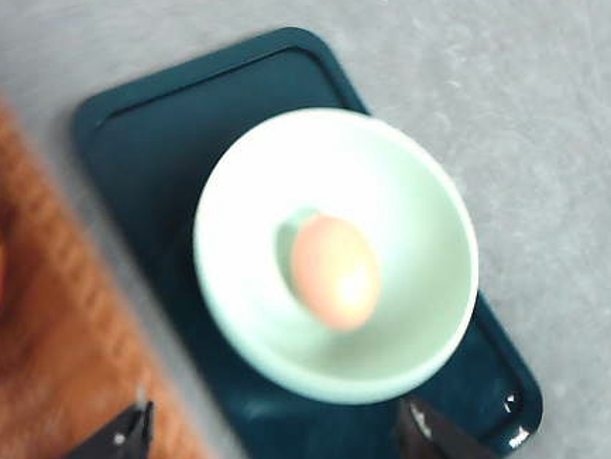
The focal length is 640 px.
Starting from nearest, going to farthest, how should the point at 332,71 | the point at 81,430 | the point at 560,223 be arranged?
the point at 81,430 → the point at 332,71 → the point at 560,223

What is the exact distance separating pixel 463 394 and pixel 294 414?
10.0cm

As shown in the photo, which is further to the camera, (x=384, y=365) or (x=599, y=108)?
(x=599, y=108)

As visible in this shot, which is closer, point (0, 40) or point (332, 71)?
point (0, 40)

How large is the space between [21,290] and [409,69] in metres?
0.27

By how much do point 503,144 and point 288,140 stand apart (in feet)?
0.58

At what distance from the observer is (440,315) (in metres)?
0.31

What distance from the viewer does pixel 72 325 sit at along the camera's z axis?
0.25 metres

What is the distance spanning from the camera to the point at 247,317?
0.32 meters

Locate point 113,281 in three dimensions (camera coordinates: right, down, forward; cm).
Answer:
(-9.4, 2.6, 31.1)

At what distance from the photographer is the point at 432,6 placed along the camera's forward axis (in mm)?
445

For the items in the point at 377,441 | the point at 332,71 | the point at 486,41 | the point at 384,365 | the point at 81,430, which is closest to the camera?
the point at 81,430

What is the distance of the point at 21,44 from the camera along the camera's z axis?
1.115 ft

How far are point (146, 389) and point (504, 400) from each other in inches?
8.43

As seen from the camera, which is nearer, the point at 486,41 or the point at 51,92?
the point at 51,92

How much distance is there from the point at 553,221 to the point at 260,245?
0.662ft

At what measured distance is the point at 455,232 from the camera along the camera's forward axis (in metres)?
0.33

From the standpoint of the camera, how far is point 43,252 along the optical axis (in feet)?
0.83

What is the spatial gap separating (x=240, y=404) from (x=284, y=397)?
0.02 metres

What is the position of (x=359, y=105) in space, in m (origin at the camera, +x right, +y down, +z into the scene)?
(0.032, -0.075, 0.393)

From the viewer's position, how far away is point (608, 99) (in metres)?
0.47

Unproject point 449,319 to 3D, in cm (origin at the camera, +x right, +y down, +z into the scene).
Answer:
(6.8, 4.3, 30.6)

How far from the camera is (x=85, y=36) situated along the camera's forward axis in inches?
13.93
